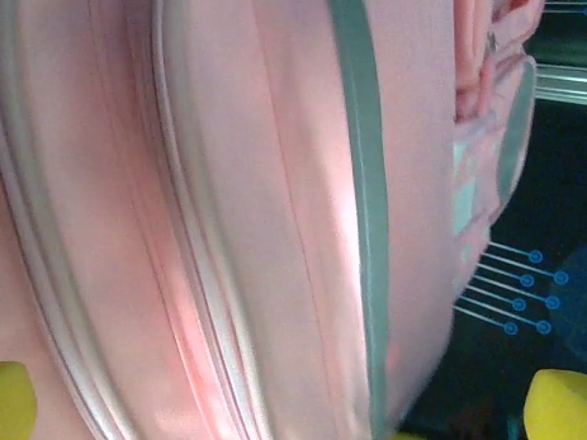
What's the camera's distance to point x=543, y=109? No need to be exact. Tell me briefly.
Along the camera's viewing axis, point x=543, y=109 is 75 centimeters out.
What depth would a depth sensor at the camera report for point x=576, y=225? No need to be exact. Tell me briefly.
Looking through the camera, point x=576, y=225 is about 71 centimeters away.
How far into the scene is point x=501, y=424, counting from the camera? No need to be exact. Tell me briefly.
The camera sees point x=501, y=424 at a depth of 23 centimeters.
